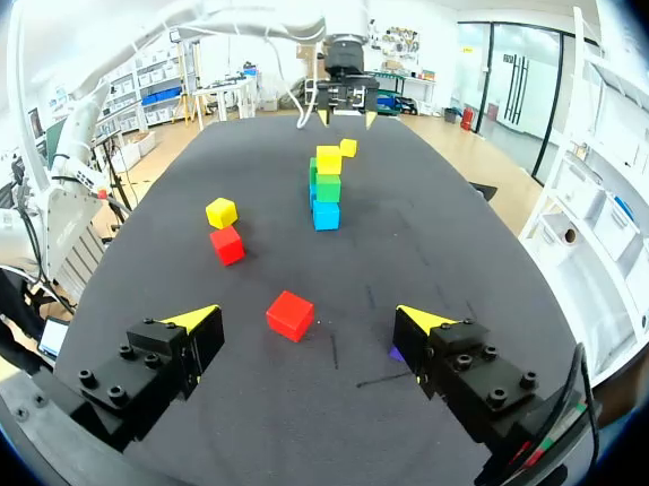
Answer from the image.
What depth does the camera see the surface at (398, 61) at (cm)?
338.3 centimeters.

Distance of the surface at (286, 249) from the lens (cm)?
28.9 centimeters.

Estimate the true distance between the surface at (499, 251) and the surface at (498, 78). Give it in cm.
448.6 centimeters.

